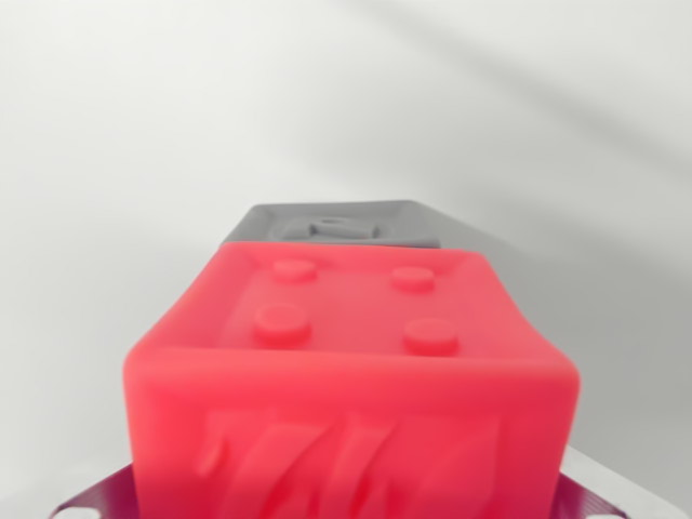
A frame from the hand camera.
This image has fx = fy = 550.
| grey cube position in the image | 350,225 |
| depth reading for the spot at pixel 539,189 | 17.8 centimeters |
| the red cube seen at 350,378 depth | 6.7 centimeters |
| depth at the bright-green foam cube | Not in this picture |
